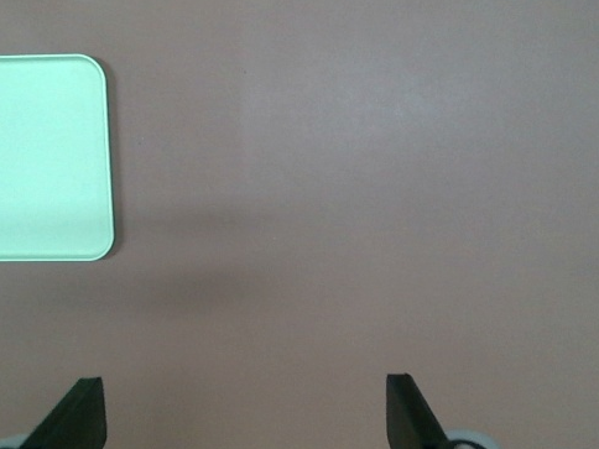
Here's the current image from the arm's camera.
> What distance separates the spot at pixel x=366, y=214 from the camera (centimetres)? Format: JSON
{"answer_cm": 63}
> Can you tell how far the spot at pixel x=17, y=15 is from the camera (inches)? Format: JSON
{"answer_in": 23}
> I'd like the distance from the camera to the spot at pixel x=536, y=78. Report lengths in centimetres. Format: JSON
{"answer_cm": 60}
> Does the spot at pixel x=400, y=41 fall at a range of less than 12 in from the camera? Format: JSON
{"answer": false}
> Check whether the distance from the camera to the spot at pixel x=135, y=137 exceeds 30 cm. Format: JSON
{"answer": true}
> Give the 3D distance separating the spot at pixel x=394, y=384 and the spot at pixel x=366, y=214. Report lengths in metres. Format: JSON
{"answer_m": 0.49}
